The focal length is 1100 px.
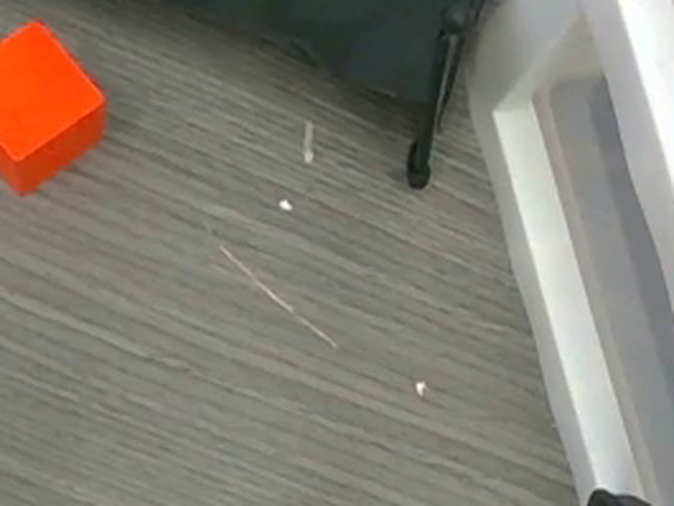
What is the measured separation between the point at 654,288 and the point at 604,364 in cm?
2.4

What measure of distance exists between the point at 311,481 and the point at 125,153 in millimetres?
90

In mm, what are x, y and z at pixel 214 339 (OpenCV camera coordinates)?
(-29, 21, 259)

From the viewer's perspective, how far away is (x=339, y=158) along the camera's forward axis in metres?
0.28

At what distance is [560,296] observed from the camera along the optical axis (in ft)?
0.86

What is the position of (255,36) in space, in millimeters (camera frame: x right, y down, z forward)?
(-20, -53, 281)

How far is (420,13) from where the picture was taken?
287 millimetres

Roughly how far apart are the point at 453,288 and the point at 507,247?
1.7 cm

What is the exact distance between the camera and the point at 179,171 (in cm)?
26.8

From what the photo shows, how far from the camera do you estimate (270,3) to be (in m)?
0.28

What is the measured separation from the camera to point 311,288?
26.7cm

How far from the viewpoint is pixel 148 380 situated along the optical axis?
0.829 ft

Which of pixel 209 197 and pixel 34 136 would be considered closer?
pixel 34 136

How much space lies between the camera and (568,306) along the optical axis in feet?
0.86

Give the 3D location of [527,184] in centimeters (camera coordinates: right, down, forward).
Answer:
(4.5, -1.6, 26.7)

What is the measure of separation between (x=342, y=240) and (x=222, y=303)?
0.03 metres

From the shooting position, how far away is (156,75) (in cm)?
27.4

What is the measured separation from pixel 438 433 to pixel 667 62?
4.01 inches
